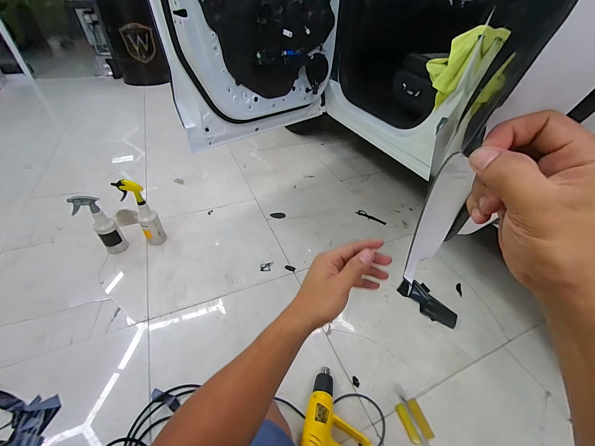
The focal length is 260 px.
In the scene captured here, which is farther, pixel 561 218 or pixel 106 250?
pixel 106 250

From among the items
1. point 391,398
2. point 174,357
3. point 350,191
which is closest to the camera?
point 391,398

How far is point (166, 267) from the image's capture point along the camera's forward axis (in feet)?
3.936

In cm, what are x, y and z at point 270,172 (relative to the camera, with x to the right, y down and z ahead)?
(-19.0, -35.8, 184.1)

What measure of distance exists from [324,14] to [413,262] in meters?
1.445

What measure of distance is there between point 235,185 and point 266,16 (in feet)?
3.049

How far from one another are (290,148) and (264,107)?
73.7cm

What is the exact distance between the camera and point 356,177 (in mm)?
1844

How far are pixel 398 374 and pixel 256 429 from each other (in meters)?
0.749

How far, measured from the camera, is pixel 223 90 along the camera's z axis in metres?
1.193

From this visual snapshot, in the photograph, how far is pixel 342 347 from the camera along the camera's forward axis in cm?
93.2

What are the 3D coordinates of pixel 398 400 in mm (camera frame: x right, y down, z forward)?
(324, 571, 828)

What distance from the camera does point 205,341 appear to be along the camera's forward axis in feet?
3.256

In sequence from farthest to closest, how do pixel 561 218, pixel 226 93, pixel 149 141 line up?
pixel 149 141, pixel 226 93, pixel 561 218

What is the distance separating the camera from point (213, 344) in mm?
1005

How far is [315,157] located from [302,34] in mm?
827

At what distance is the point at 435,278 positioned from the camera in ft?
3.892

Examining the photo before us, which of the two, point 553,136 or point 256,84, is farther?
point 256,84

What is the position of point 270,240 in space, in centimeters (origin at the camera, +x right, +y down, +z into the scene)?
(-14.0, 8.9, 133.4)

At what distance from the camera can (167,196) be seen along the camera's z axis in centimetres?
155.2

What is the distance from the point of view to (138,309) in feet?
3.433

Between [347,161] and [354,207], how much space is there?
51.9 cm

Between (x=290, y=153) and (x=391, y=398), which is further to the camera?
(x=290, y=153)
